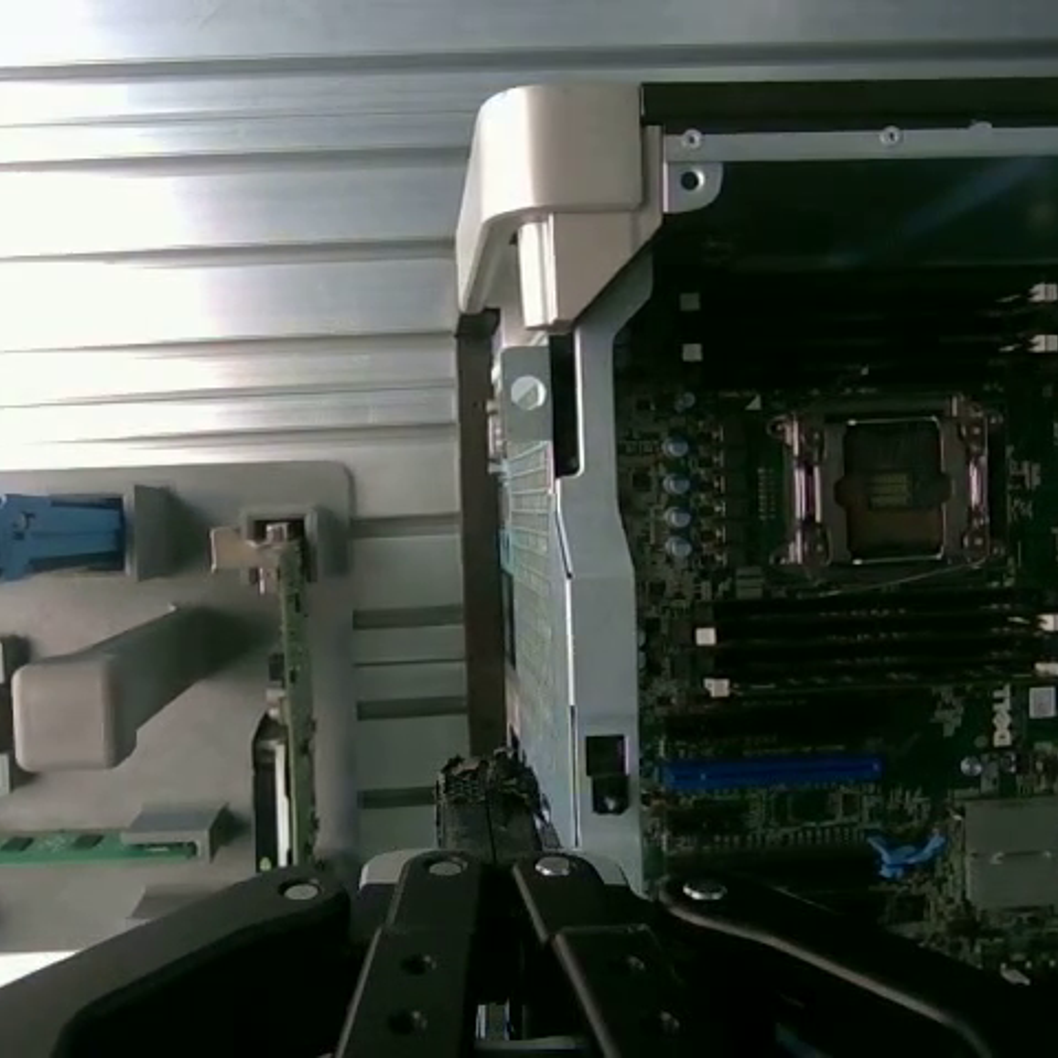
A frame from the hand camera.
Tell me if the processor socket would slide into a 20 centimeters opening without touching the sides. Yes.
